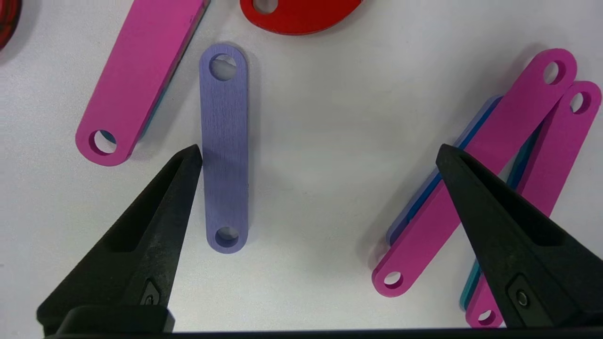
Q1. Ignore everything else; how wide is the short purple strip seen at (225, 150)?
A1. 0.019 meters

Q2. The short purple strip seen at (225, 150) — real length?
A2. 0.089 meters

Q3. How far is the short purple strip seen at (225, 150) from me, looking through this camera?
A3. 0.126 meters

